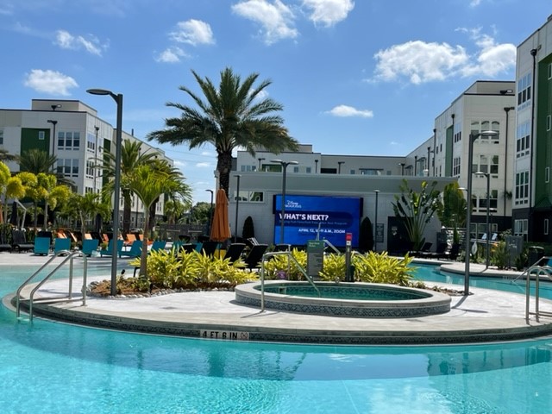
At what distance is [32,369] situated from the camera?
741cm

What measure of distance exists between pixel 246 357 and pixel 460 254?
29.0 meters

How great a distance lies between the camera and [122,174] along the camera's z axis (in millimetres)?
42719

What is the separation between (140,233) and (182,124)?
16.8 metres

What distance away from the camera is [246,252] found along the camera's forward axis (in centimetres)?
2692

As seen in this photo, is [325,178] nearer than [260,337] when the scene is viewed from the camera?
No

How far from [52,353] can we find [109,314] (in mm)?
1967

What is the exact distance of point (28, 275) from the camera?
758 inches

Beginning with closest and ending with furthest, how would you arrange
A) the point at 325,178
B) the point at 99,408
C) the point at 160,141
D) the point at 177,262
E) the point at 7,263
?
the point at 99,408
the point at 177,262
the point at 7,263
the point at 160,141
the point at 325,178

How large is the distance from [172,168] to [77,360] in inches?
1790

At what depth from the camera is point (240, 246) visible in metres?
17.9

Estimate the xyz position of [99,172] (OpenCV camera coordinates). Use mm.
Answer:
(-21077, -4071, 68000)

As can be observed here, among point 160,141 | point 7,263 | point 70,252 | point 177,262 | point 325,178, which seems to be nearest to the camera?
point 70,252

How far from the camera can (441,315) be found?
1174 centimetres

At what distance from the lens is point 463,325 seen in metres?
10.1

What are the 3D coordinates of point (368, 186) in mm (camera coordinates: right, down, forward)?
(6609, -1445, 40562)

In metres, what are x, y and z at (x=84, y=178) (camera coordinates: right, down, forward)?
(-21.40, -3.24, 63.75)

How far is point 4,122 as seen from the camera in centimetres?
6438

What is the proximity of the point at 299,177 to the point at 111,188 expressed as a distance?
1322cm

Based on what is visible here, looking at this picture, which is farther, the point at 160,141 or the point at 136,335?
the point at 160,141

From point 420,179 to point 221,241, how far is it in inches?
937

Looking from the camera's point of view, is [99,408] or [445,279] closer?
[99,408]

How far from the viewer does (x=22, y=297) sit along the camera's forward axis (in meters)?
12.3
